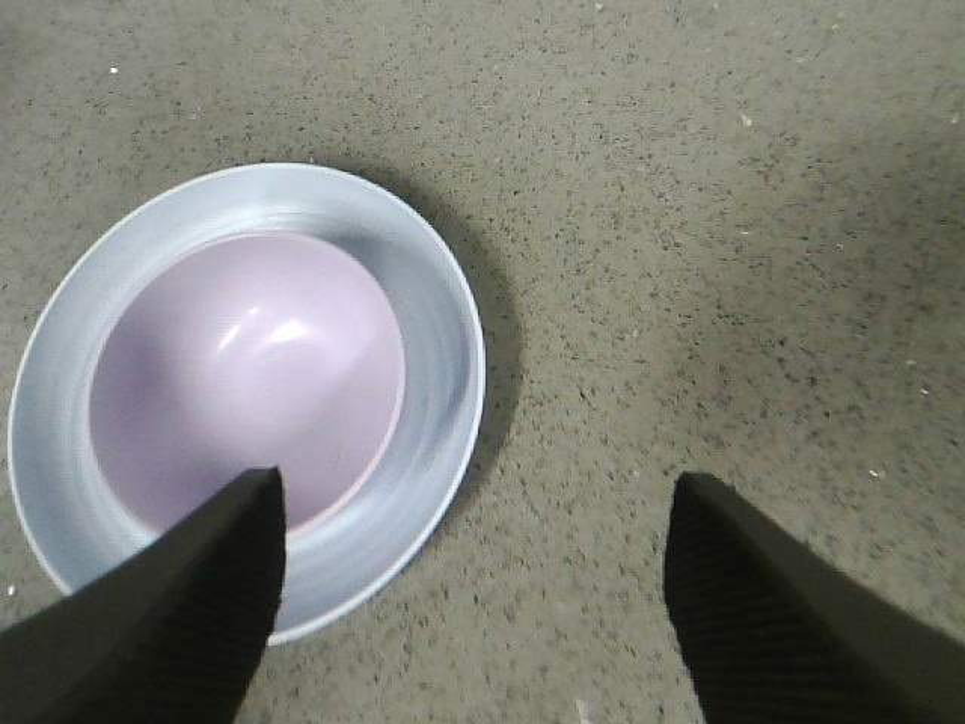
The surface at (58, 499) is 2cm above the work surface.
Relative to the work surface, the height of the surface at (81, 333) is 2cm.
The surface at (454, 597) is 0cm above the work surface.
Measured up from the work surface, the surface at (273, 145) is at 0cm.
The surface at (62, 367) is 2cm above the work surface.
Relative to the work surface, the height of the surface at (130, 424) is 5cm.
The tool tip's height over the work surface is 21cm.
